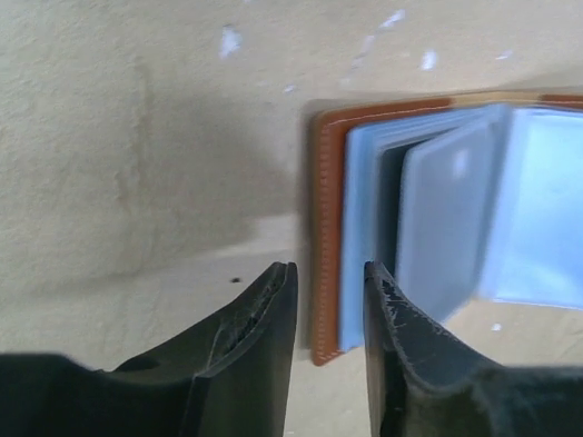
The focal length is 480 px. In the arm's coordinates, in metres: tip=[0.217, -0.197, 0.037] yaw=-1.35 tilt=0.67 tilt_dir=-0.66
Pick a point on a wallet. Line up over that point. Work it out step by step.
Wallet: pixel (407, 156)
Going straight down, the gripper lands at: (293, 236)
Error right in the picture ≈ 0.033 m
Error up in the picture ≈ 0.029 m
Picture right, in the arm's axes = (cos(yaw), sin(yaw)) = (cos(-1.35), sin(-1.35)) = (0.219, -0.976)
Picture up, in the arm's axes = (-sin(yaw), cos(yaw)) = (0.976, 0.219)
Move = error right * picture right + error up * picture up = 0.033 * (0.219, -0.976) + 0.029 * (0.976, 0.219) = (0.036, -0.026) m
Target = tip + move = (0.217, -0.197) + (0.036, -0.026) = (0.253, -0.223) m
Length of the move = sqrt(0.036^2 + (-0.026)^2) = 0.044 m
Lined up already (within 0.02 m)? 0.044 >= 0.02, so no
